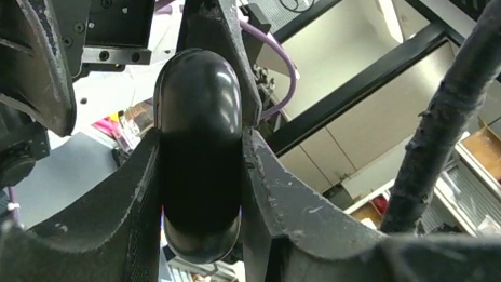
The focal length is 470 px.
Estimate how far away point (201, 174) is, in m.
0.128
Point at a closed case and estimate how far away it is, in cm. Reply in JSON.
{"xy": [202, 145], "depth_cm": 12.8}
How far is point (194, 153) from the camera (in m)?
0.128
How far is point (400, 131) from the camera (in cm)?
436.1
